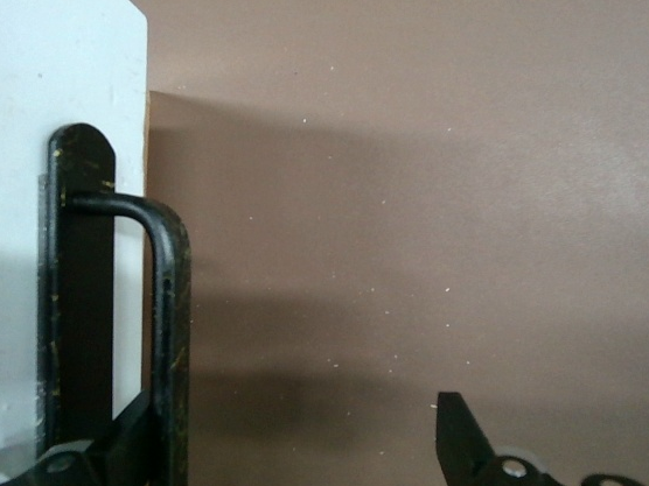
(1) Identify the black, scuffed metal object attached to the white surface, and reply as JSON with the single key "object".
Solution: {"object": "handle"}
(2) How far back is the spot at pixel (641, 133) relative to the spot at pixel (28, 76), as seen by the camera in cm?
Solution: 12.0
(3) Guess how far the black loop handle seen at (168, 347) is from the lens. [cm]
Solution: 12.9
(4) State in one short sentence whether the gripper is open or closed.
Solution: The gripper is open.
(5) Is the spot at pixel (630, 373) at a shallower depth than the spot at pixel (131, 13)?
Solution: No.
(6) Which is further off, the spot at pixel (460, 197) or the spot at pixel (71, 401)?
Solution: spot at pixel (460, 197)
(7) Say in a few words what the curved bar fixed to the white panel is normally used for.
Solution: Gripping to pull something open
